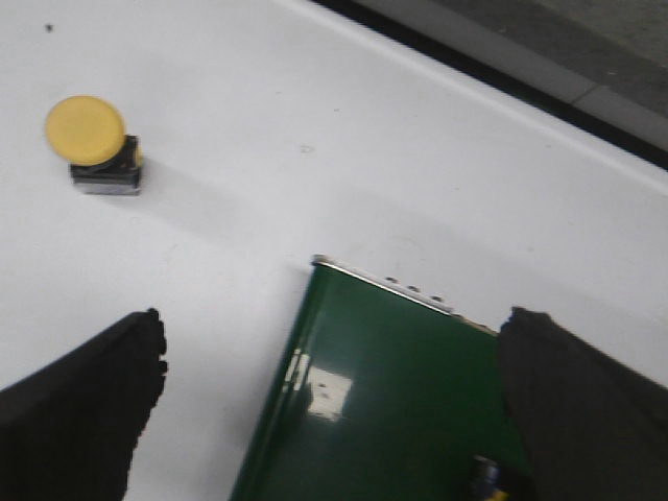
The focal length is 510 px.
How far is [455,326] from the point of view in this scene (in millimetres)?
287

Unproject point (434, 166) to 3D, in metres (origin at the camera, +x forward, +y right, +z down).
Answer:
(0.385, 0.075, -0.046)

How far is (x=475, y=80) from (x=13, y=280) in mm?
354

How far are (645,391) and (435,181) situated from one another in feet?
1.009

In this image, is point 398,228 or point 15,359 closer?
point 15,359

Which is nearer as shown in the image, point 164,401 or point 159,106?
point 164,401

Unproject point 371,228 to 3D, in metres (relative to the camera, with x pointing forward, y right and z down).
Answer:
(0.360, 0.026, 0.001)

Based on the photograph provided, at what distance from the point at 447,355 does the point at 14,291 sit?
253 mm

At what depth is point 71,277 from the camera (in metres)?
0.312

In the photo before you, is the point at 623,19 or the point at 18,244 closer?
the point at 18,244

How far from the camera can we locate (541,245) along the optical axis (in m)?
0.387

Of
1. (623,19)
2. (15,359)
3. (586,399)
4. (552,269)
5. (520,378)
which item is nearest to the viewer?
(586,399)

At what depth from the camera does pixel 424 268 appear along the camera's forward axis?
0.361 metres

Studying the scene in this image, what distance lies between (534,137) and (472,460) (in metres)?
0.255

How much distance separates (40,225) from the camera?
31.5 centimetres

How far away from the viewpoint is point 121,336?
0.340 ft

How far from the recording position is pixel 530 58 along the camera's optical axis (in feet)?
1.239

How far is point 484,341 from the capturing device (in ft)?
0.947

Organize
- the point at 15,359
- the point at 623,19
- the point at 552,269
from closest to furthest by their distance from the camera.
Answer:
1. the point at 15,359
2. the point at 623,19
3. the point at 552,269

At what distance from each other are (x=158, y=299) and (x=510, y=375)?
25.0 cm

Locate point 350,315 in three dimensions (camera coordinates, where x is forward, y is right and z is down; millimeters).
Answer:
(275, 8, 48)

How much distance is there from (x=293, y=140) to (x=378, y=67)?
93mm

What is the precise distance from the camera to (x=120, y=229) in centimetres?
32.4
